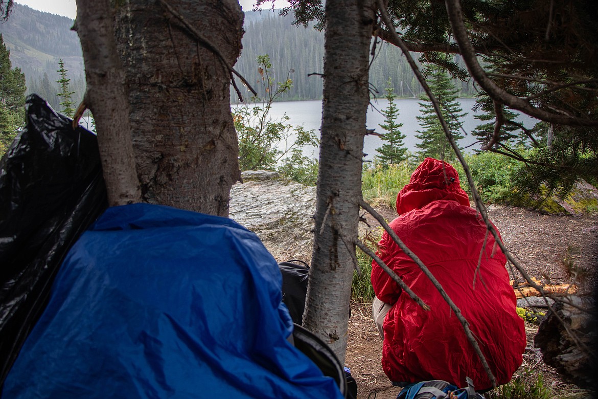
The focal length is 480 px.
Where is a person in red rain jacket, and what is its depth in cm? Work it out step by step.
Position in the image: (461, 280)
Opposite edges: (425, 159), (459, 385)
Size in the image = √((459 - 425)² + (385 - 159)²) = 229 px
Actual size ≈ 105.8 cm
Depth = focal length × actual size / size in the image = 480 × 105.8 / 229 = 221.8 cm
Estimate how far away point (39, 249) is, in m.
1.76
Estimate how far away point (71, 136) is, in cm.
180.0
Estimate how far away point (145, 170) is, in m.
1.84
